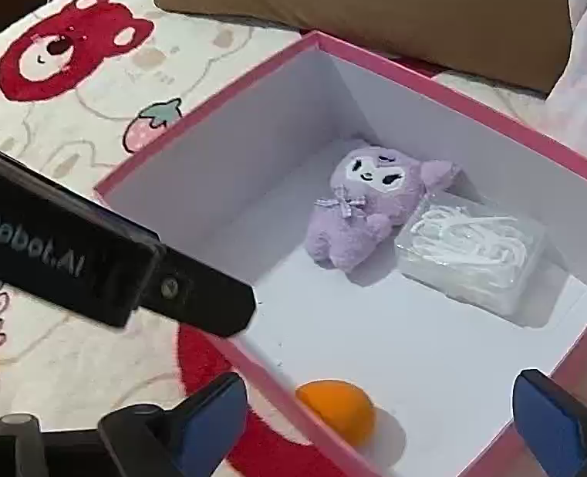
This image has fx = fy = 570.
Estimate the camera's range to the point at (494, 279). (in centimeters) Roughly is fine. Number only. 35
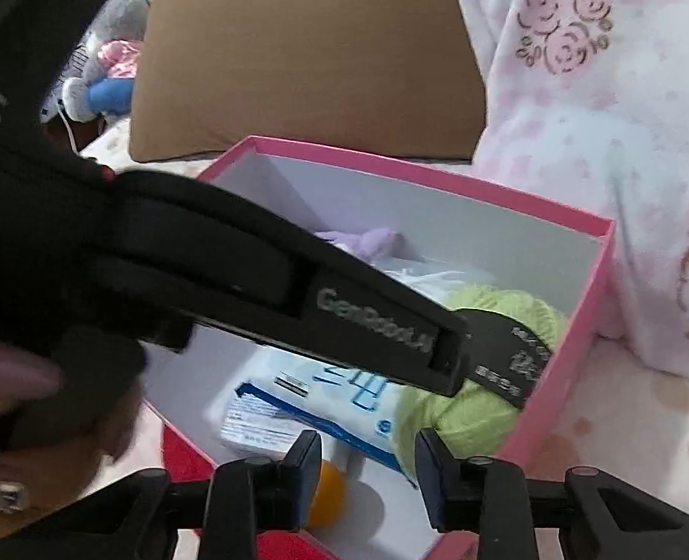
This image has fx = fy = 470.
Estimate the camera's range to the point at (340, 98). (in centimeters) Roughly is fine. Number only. 46
